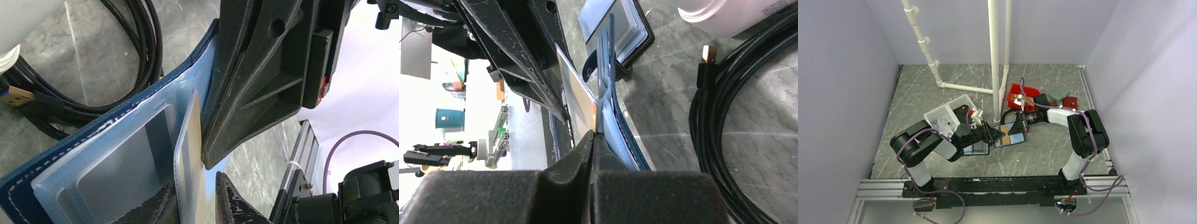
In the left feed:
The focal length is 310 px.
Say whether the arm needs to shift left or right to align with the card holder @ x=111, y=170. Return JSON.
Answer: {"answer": "left"}
